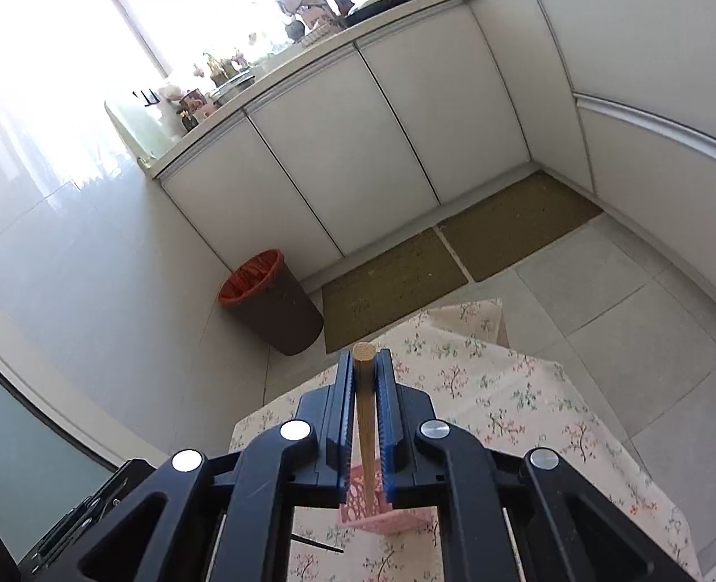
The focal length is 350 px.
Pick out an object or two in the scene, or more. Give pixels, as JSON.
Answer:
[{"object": "glossy wall tiles", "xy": [13, 140]}]

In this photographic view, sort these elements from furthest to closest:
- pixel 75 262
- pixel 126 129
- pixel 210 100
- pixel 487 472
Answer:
1. pixel 210 100
2. pixel 126 129
3. pixel 75 262
4. pixel 487 472

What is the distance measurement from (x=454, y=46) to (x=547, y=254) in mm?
721

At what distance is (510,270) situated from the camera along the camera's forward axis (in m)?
0.953

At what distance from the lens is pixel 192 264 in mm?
1087

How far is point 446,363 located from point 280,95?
915mm

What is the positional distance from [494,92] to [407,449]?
48.90 inches

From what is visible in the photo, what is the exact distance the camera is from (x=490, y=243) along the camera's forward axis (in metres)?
1.081

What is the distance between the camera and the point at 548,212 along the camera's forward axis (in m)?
1.025

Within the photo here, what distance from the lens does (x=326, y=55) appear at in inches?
34.98

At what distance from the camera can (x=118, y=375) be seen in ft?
2.045

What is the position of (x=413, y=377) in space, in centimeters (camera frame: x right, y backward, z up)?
(8.8, -54.5, -13.8)

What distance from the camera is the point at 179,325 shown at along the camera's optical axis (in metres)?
0.900

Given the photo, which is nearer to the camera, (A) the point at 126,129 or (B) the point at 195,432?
(B) the point at 195,432

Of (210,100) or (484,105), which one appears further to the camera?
(210,100)

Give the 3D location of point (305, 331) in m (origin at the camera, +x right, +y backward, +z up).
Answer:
(-0.177, -1.175, -0.136)

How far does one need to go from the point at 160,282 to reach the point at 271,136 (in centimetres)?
56.8

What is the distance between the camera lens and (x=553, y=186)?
3.596ft
